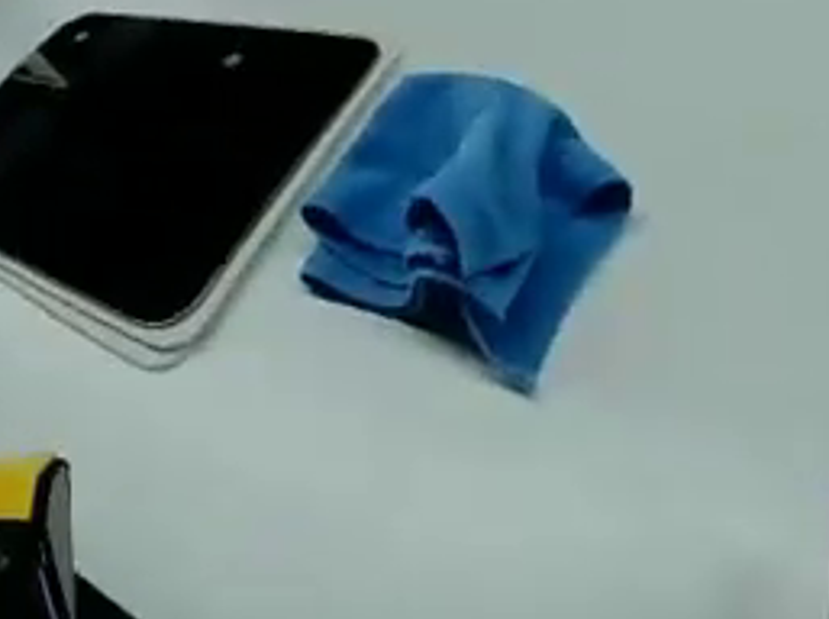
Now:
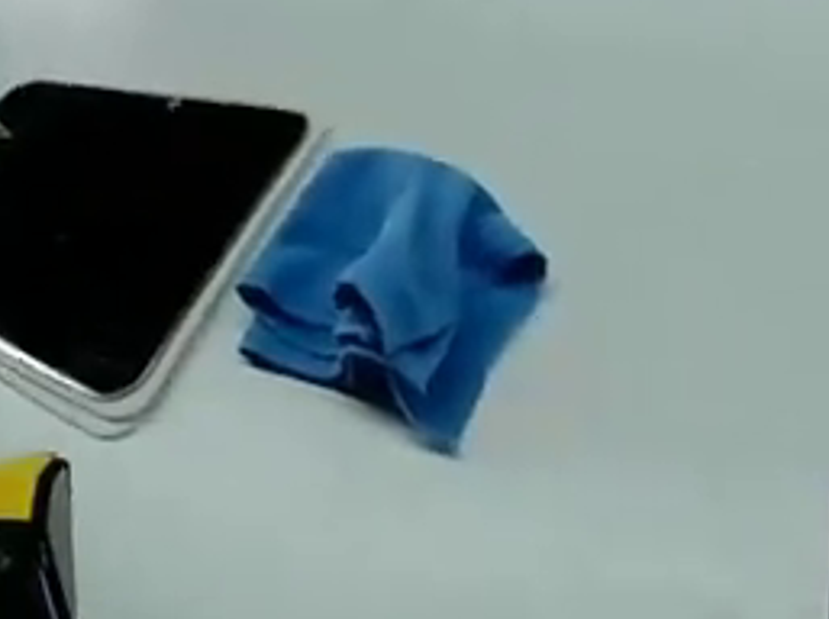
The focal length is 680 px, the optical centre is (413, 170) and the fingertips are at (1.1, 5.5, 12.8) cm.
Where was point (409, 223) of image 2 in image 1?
[487, 145]
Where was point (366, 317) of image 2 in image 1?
[442, 236]
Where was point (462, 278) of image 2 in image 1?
[543, 205]
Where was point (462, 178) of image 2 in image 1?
[542, 104]
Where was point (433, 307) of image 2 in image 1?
[514, 231]
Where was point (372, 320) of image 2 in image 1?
[449, 239]
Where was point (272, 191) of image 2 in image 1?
[339, 119]
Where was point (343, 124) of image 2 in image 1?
[414, 50]
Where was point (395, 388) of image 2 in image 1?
[469, 316]
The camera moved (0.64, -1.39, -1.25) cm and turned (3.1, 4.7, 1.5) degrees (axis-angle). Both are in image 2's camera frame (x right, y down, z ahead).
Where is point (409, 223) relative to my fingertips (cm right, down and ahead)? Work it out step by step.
In image 1: (487, 145)
Lens distortion: small
Corrected for the turn = (487, 145) rotated by (-3.1, -4.7, -1.5) degrees = (431, 181)
Shift in y = 181 − 223 = -42 px
Pixels from centre = 181 − 170 = 11 px
Depth = (focal length × move down − pixels from centre × move ahead) / shift = (680 × (-1.39) − 11 × (-1.25)) / (-42) = (-945.2 − (-13.75)) / (-42) = -931.45 / (-42) = 22.2 cm
Right of the camera = (x − centre x) × depth / focal length = (409 − 413) × 22.2 / 680 = -0.1 cm
Down from the camera = (y − centre y) × depth / focal length = (223 − 170) × 22.2 / 680 = 1.7 cm
Offset = (right, down, depth) − fingertips = (-0.1, 1.7, 22.2) − (1.1, 5.5, 12.8) = (-1.2, -3.8, 9.4) cm
Between the fingers? no
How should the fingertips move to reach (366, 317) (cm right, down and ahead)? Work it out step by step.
In image 1: (442, 236)
Lens distortion: small
Corrected for the turn = (442, 236) rotated by (-3.1, -4.7, -1.5) degrees = (388, 273)
Shift in y = 273 − 317 = -44 px
Pixels from centre = 273 − 170 = 103 px
Depth = (focal length × move down − pixels from centre × move ahead) / shift = (680 × (-1.39) − 103 × (-1.25)) / (-44) = (-945.2 − (-128.75)) / (-44) = -816.45 / (-44) = 18.6 cm
Right of the camera = (x − centre x) × depth / focal length = (366 − 413) × 18.6 / 680 = -1.3 cm
Down from the camera = (y − centre y) × depth / focal length = (317 − 170) × 18.6 / 680 = 4.0 cm
Offset = (right, down, depth) − fingertips = (-1.3, 4.0, 18.6) − (1.1, 5.5, 12.8) = (-2.4, -1.5, 5.8) cm
Between the fingers? no
